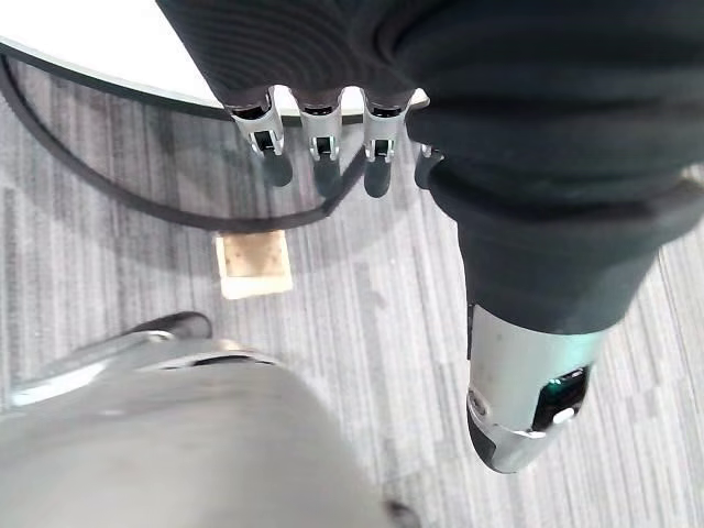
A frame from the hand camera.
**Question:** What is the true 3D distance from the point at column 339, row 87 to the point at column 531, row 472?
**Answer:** 839 millimetres

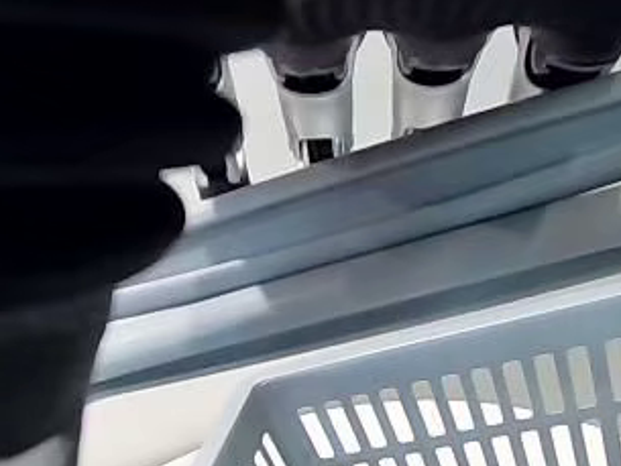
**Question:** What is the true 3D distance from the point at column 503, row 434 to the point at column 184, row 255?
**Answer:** 261 millimetres

